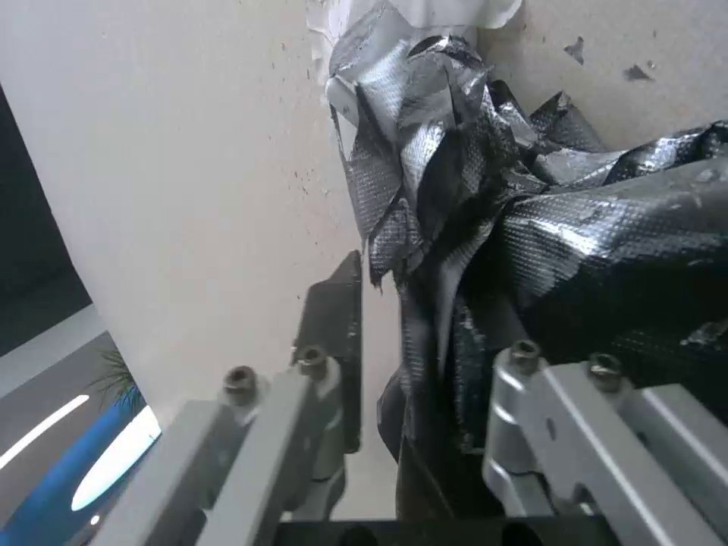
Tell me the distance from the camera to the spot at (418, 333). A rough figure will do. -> 112 millimetres
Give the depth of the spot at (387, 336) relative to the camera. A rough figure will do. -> 222 millimetres
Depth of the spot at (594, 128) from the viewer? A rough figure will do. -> 109 millimetres
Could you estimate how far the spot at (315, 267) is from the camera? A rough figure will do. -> 248 millimetres
